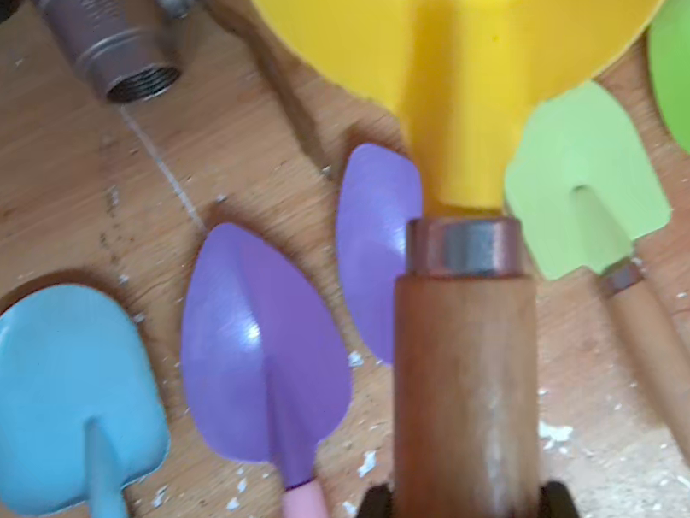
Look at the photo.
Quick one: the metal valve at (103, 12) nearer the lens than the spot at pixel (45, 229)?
yes
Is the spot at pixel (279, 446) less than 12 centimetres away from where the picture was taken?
no
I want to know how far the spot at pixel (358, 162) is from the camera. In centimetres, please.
Maybe 26.6 centimetres.
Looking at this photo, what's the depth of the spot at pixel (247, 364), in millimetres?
283 millimetres from the camera.
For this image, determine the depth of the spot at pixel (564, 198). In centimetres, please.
The depth is 26.7 centimetres.
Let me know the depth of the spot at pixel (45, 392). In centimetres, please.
It's roughly 29.3 centimetres from the lens.
